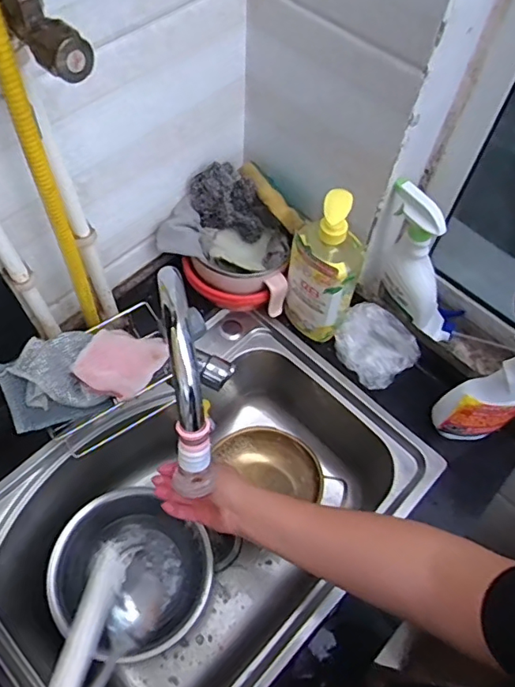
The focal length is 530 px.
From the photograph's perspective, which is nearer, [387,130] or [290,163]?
[387,130]

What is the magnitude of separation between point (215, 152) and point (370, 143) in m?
0.25

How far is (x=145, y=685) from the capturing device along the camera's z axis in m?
0.75

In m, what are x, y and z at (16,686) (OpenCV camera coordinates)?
(-0.272, 0.388, 0.599)

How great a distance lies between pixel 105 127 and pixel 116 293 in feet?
0.88

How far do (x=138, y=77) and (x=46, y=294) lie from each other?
11.95 inches

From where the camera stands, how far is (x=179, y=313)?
46.9 cm

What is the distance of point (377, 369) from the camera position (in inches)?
31.98

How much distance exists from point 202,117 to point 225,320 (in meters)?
0.31

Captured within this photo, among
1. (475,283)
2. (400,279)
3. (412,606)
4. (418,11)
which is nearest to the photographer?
(412,606)

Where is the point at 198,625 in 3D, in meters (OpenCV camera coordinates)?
(-0.090, 0.429, 0.807)

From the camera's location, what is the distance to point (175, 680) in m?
0.76

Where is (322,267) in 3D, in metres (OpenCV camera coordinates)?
(0.085, -0.099, 0.687)

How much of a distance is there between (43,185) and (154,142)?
21.4 centimetres

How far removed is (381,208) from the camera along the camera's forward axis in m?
0.71

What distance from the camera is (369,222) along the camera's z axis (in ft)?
2.42

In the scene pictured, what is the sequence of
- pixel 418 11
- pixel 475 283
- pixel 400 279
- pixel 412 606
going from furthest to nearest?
pixel 475 283, pixel 400 279, pixel 418 11, pixel 412 606

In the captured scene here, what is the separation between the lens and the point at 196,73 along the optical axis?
660 mm

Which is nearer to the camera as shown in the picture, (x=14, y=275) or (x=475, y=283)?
(x=14, y=275)

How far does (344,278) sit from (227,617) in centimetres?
54.9

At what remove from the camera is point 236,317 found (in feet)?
2.81

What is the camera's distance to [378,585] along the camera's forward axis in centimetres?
44.6

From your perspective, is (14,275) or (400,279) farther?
(400,279)
